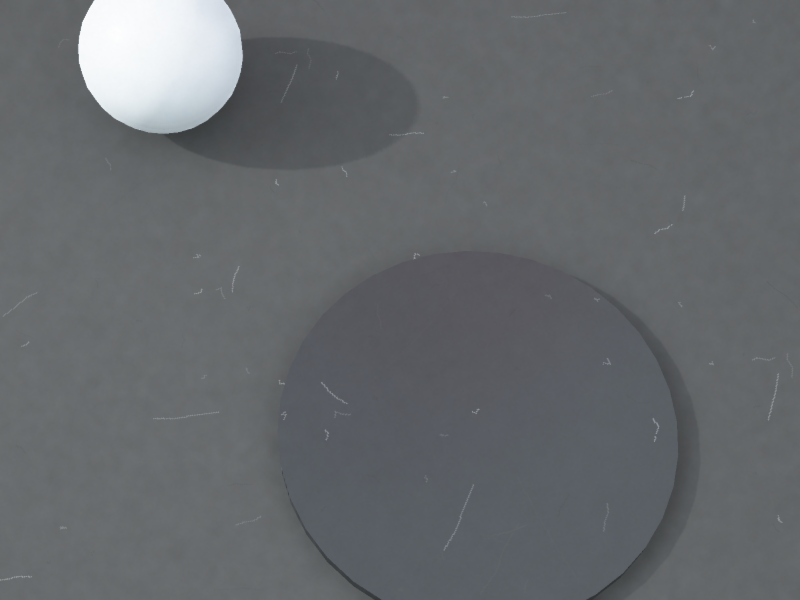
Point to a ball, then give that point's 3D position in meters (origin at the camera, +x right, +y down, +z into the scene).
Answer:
(160, 60), at (-0.060, -0.060, 0.366)

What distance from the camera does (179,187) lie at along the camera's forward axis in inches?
15.45

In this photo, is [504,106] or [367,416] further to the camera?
[504,106]

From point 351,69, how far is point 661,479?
0.145 metres

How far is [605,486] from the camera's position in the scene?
0.354 meters

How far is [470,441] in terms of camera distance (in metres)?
0.358

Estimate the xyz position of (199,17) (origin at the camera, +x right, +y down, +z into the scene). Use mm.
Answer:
(-51, -72, 370)

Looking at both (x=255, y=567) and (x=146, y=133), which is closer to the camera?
(x=255, y=567)

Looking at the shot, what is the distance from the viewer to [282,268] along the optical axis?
38.3cm

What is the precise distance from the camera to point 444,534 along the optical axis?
0.347m

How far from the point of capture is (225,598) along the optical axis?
34.3 centimetres

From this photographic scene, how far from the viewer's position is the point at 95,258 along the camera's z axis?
382 millimetres

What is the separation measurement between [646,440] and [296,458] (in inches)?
3.39

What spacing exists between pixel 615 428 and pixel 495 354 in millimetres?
35

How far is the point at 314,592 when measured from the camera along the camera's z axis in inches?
13.55

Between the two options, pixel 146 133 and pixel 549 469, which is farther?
pixel 146 133

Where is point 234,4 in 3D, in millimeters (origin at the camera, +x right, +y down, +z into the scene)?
(-48, -85, 420)

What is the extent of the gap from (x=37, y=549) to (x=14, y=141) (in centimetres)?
11.6
